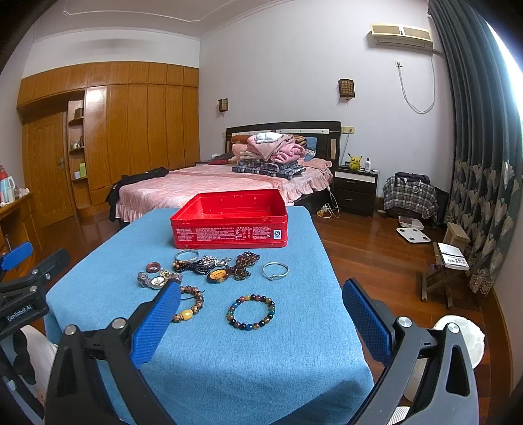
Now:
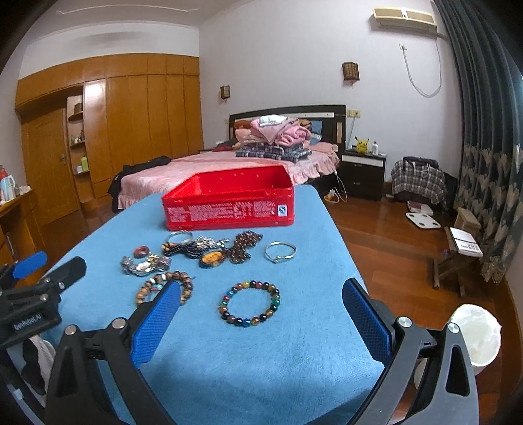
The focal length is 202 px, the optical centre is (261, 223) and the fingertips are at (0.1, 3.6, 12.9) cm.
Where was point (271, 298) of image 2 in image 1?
[268, 308]
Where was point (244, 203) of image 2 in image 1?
[244, 228]
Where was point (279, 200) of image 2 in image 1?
[275, 225]
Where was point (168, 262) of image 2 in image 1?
[180, 278]
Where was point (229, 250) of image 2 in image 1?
[232, 269]
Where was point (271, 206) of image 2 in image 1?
[267, 231]
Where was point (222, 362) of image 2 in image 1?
[231, 357]
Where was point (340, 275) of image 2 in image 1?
[325, 291]
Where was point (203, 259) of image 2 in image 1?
[210, 276]
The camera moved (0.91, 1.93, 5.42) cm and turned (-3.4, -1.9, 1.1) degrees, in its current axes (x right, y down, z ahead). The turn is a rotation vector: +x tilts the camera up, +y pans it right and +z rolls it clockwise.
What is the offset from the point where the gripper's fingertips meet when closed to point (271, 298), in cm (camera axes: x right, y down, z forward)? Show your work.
Match in image 1: (268, 308)
Lens distortion: small
Corrected for the turn = (268, 308) rotated by (3.4, 1.9, -1.1) degrees = (276, 294)
Disparity in x = 276 - 271 = 5 px, too small to triangulate
Depth by eye ~ 20.5 cm
Right of the camera ~ 1.0 cm
Down from the camera ~ 8.0 cm
From the fingertips = (right, down, depth) - fingertips = (1.0, 8.0, 20.5) - (0.1, 3.6, 12.9) = (0.9, 4.4, 7.6) cm
Is that point where the fingertips would close? no
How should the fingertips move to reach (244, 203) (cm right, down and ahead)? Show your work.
Match in image 1: (244, 228)
Lens distortion: small
Corrected for the turn = (244, 228) rotated by (3.4, 1.9, -1.1) degrees = (251, 216)
Disparity in y = 216 - 203 = 13 px
Pixels from centre = 216 - 223 = -7 px
Depth = (focal length * move down - pixels from centre * move ahead) / disparity = (202 * 1.93 - (-7) * 5.42) / 13 = (389.86 - (-37.94)) / 13 = 427.8 / 13 = 32.9 cm
Right of the camera = (x - centre x) * depth / focal length = (244 - 261) * 32.9 / 202 = -2.8 cm
Down from the camera = (y - centre y) * depth / focal length = (203 - 223) * 32.9 / 202 = -3.3 cm
From the fingertips = (right, down, depth) - fingertips = (-2.8, -3.3, 32.9) - (0.1, 3.6, 12.9) = (-2.9, -6.9, 20.0) cm
Is that point where the fingertips would close? no
